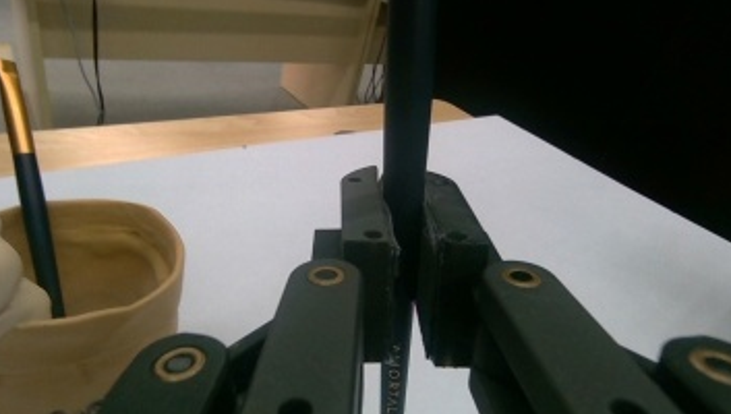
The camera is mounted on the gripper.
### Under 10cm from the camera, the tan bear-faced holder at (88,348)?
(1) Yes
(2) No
(2)

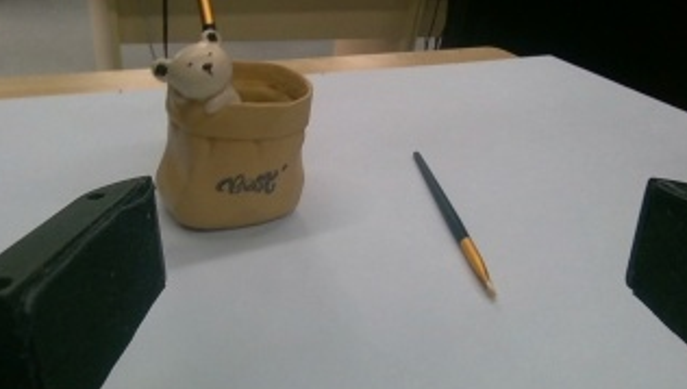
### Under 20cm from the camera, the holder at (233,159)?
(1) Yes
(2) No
(2)

